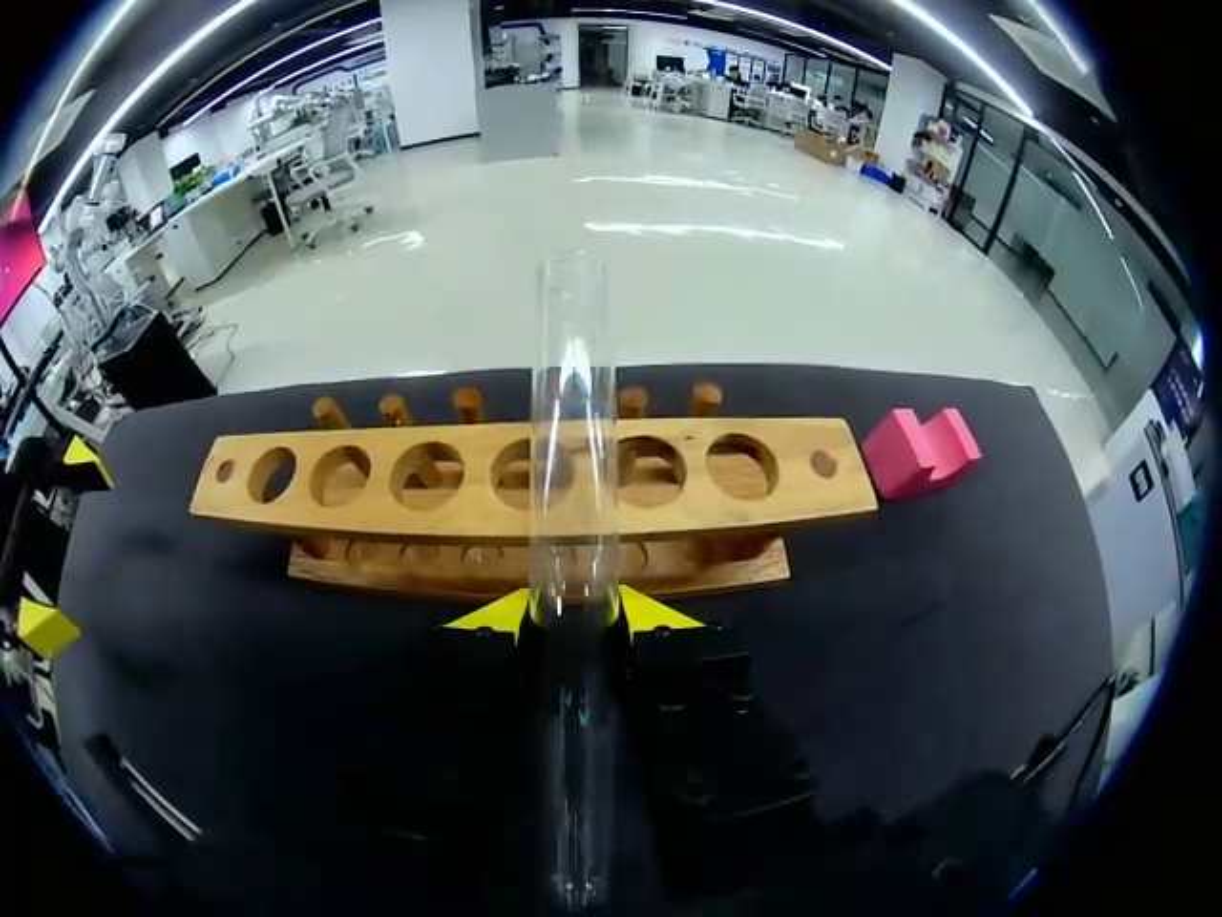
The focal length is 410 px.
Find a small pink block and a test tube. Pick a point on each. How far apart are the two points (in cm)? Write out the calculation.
Small pink block: at (913, 457), depth ≈ 16.8 cm
Test tube: at (575, 526), depth ≈ 9.7 cm
Offset across the image ≈ 18.3 cm
Depth offset = 16.8 - 9.7 = 7.1 cm
Straight-line distance = sqrt(offset across the image^2 + depth offset^2) = sqrt(18.3^2 + 7.1^2) = 19.6 cm
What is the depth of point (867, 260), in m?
2.107
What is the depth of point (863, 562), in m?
0.171
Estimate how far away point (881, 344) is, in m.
1.583
